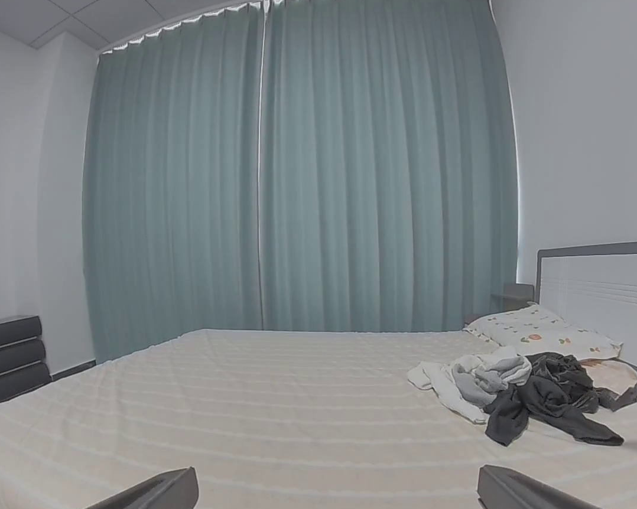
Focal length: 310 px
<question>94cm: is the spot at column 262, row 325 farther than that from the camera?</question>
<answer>Yes</answer>
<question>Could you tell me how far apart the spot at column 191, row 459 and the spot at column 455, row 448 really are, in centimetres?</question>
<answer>50</answer>
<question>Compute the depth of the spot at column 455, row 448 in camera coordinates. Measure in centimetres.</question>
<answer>46</answer>
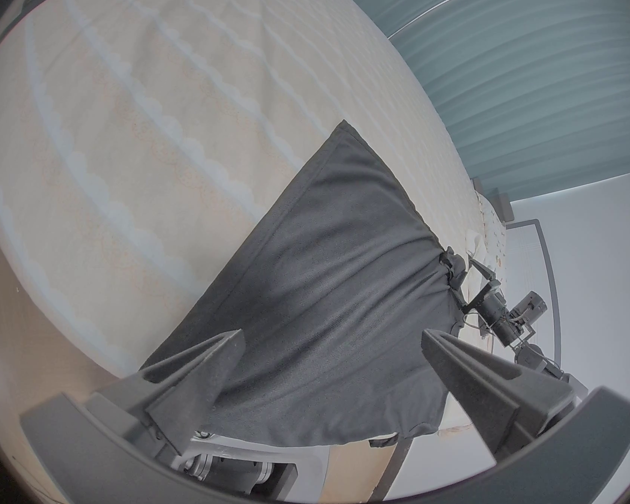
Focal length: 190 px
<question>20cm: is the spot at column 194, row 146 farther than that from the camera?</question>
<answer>No</answer>
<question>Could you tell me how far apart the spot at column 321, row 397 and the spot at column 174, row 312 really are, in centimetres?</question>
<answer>16</answer>
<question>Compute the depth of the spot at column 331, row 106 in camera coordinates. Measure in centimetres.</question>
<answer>24</answer>
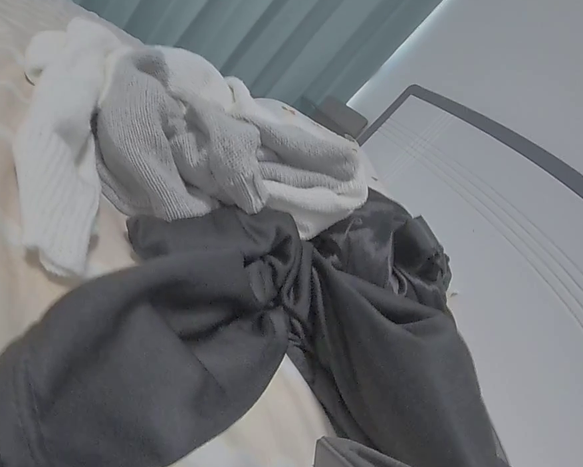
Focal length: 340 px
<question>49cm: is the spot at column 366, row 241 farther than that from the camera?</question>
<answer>No</answer>
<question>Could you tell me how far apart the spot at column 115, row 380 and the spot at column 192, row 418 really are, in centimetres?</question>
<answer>4</answer>
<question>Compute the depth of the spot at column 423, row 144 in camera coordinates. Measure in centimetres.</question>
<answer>105</answer>
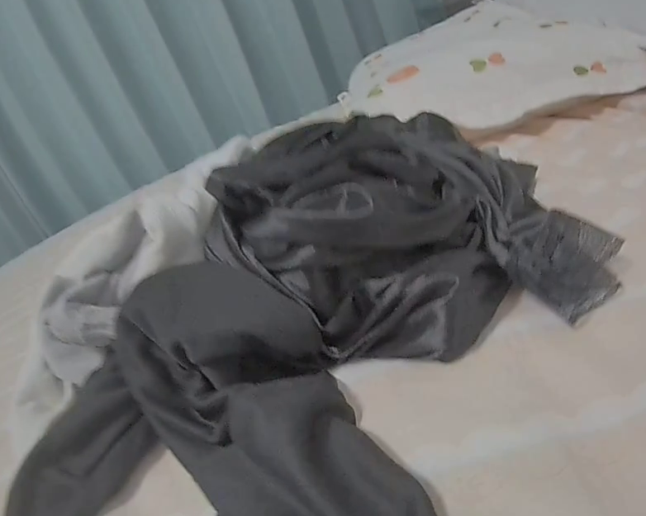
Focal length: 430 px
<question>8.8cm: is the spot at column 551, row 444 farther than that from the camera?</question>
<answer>Yes</answer>
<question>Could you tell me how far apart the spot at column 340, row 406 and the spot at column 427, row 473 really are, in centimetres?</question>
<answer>6</answer>
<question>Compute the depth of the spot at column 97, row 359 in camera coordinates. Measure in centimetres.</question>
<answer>32</answer>
